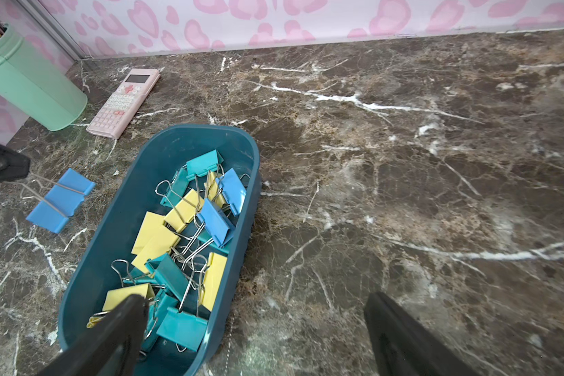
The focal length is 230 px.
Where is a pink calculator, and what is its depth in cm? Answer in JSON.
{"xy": [116, 113], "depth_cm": 43.6}
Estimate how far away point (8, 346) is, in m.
0.290
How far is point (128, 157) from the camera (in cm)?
39.7
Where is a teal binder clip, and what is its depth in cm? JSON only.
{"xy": [206, 163], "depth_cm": 31.3}
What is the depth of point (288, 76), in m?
0.385
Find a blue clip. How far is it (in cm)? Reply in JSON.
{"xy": [233, 191], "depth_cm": 27.6}
